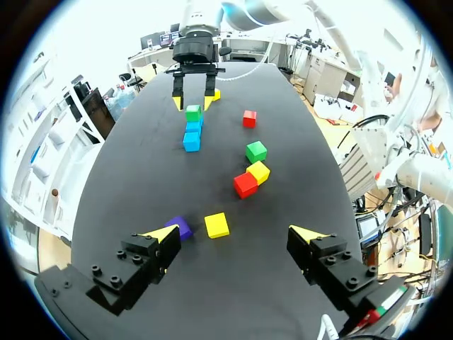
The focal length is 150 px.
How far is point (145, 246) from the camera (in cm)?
6.3
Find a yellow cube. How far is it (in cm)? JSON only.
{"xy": [216, 222], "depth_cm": 21.1}
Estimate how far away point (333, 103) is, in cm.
150.3
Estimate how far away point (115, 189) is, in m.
0.263
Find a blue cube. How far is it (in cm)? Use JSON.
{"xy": [191, 142], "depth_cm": 29.5}
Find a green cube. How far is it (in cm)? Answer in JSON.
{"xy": [255, 150], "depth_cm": 28.2}
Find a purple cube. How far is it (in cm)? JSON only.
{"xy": [185, 230], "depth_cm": 20.3}
